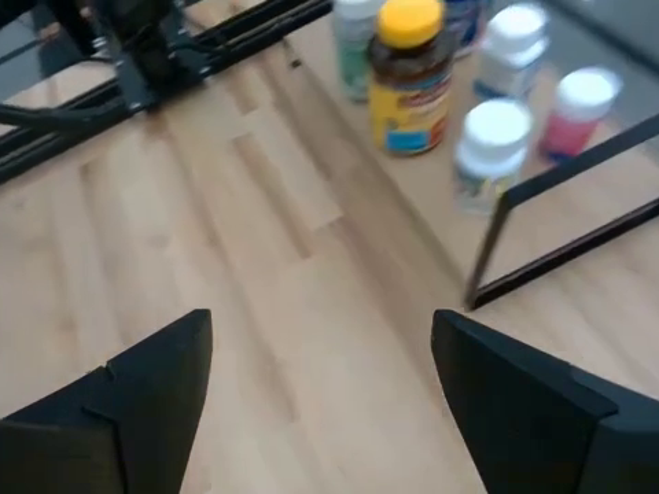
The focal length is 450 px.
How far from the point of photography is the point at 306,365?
413 millimetres

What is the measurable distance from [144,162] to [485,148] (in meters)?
0.425

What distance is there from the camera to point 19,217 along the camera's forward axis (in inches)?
21.73

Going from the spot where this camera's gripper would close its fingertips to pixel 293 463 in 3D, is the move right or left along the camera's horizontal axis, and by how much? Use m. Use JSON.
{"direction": "left", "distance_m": 0.031}

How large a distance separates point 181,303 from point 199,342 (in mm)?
395

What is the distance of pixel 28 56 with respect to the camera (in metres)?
0.742

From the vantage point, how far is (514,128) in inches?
13.20

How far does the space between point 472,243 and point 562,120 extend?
4.75 inches

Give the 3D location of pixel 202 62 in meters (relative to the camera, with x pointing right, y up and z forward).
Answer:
(-0.177, 0.256, 0.603)

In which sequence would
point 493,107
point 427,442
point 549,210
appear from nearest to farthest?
point 493,107 → point 427,442 → point 549,210

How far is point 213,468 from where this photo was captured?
0.379m

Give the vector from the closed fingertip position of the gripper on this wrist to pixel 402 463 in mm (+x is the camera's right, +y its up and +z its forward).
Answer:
(59, -156, 256)

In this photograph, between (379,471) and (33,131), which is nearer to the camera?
(379,471)

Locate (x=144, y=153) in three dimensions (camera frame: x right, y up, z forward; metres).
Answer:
(-0.247, 0.126, 0.575)

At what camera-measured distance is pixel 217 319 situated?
44.6 cm

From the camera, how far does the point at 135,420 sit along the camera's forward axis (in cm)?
6.1

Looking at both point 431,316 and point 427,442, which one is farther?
point 431,316

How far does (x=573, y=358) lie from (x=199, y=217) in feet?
1.296

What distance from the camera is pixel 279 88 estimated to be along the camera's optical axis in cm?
59.4

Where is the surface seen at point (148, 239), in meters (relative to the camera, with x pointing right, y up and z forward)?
(-0.213, 0.009, 0.506)

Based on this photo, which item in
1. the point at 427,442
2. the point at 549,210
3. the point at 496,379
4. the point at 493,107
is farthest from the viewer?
the point at 549,210

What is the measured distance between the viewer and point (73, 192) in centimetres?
56.0

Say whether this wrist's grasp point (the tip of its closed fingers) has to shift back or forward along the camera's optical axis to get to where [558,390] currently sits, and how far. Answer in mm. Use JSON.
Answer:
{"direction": "back", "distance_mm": 40}

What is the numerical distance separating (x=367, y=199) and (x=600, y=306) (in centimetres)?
23.4

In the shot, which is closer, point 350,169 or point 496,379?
point 496,379

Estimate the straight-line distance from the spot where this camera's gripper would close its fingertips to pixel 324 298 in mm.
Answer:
334

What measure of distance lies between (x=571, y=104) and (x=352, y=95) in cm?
21.5
